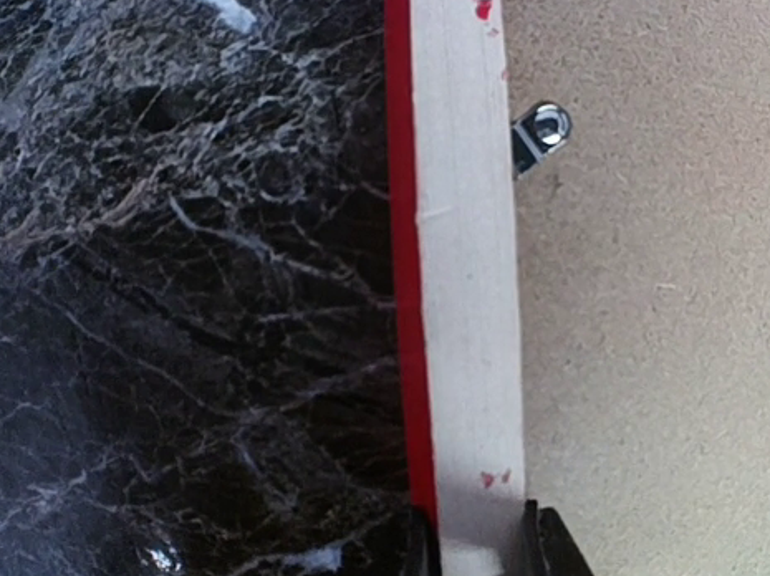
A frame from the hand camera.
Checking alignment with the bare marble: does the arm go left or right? left
